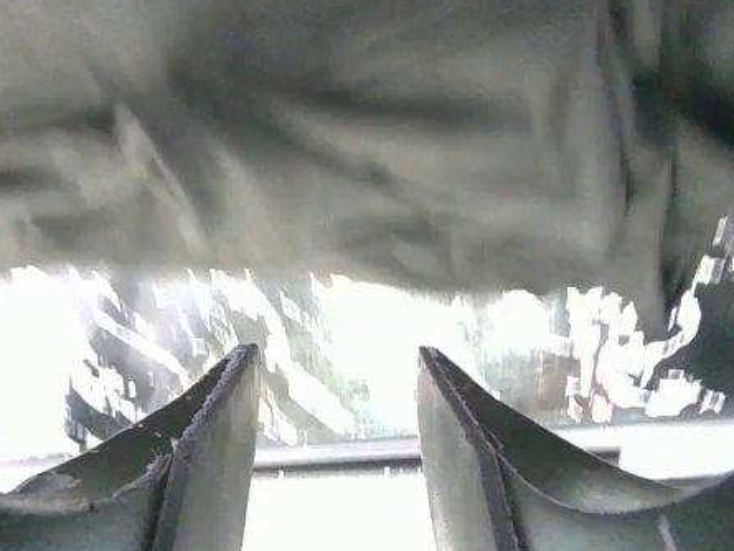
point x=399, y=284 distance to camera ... 28.1 centimeters.
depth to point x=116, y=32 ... 22.5 centimeters.
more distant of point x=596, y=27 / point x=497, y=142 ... Point x=497, y=142.
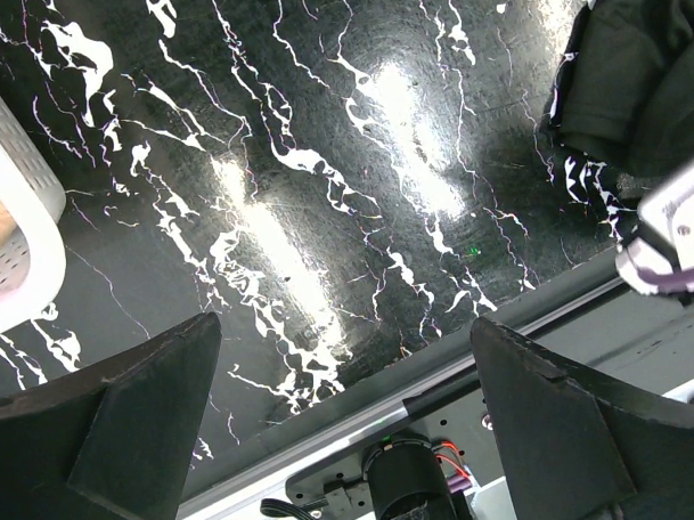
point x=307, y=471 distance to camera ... 37.9 centimeters.
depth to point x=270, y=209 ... 30.6 centimeters.
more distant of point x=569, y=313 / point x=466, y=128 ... Point x=569, y=313.
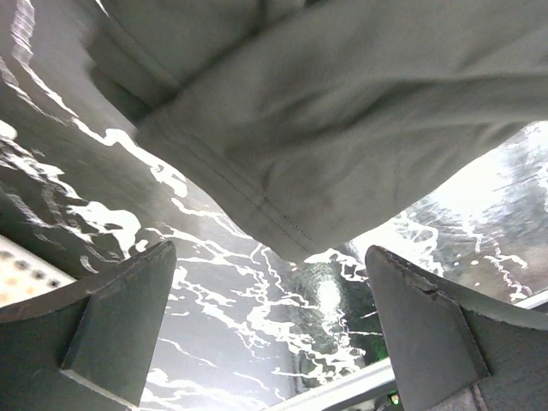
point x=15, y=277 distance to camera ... 18.8 centimeters.
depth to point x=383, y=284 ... 13.0 centimeters.
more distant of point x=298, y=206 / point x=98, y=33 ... Point x=298, y=206.
